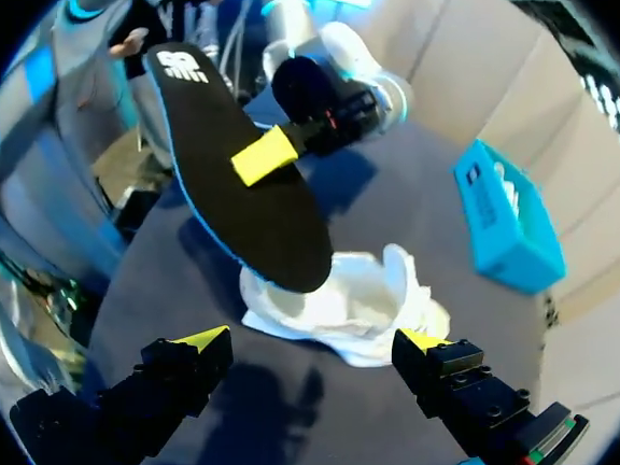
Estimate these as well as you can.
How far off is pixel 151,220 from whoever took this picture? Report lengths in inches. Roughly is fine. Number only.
13

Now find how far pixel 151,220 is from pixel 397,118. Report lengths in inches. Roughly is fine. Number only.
17

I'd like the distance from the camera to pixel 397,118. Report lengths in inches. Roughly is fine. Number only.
11

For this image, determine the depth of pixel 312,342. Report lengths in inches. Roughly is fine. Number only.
11

